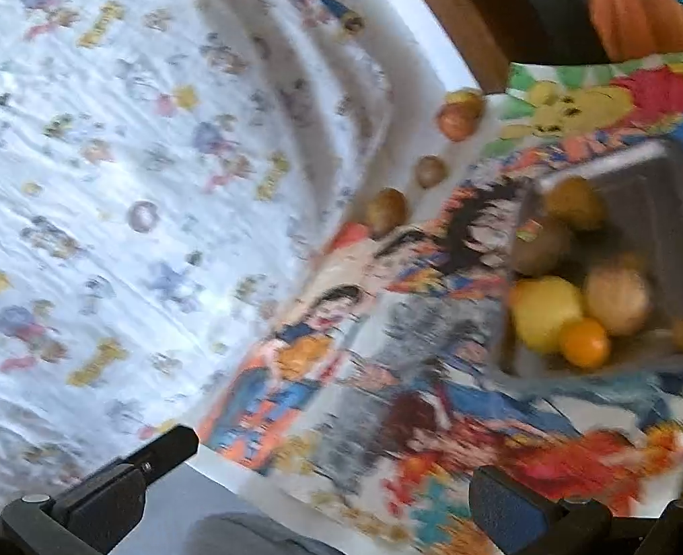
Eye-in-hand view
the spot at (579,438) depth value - 12 inches
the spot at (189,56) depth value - 21 inches
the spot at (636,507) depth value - 9 inches
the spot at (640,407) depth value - 11 inches
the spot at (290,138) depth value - 25 inches
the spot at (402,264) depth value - 24 inches
